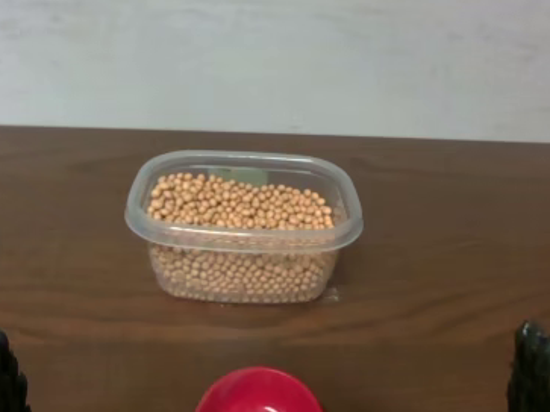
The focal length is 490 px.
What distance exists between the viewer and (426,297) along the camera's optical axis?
1.221 feet

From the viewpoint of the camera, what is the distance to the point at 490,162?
0.594 meters

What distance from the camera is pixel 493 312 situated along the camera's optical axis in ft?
1.182

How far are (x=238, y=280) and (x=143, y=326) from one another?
0.234ft

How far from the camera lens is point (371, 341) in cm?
33.1

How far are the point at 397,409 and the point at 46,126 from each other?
512mm

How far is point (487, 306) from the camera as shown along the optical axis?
36.7cm

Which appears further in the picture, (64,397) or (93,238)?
(93,238)

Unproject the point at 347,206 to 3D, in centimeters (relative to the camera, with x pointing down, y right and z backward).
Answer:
(0.1, 5.0, -34.0)

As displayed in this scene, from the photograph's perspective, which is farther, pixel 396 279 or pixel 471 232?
pixel 471 232

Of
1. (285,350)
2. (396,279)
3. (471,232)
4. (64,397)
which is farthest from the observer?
(471,232)

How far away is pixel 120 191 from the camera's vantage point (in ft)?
1.569

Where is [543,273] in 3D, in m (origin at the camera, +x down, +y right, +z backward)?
(0.055, 0.218, -0.406)

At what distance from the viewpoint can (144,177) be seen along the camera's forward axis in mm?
355

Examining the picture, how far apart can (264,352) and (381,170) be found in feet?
0.993

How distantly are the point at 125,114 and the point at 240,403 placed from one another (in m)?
0.434

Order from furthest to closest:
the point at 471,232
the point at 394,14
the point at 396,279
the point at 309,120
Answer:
the point at 309,120
the point at 394,14
the point at 471,232
the point at 396,279

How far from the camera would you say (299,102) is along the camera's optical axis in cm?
61.1

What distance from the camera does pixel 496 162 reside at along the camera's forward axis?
596 mm

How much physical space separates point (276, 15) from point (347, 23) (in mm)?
83

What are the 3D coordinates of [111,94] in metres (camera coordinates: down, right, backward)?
(-0.133, -0.195, -0.579)

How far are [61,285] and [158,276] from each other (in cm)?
7.7

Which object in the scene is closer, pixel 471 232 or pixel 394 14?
pixel 471 232
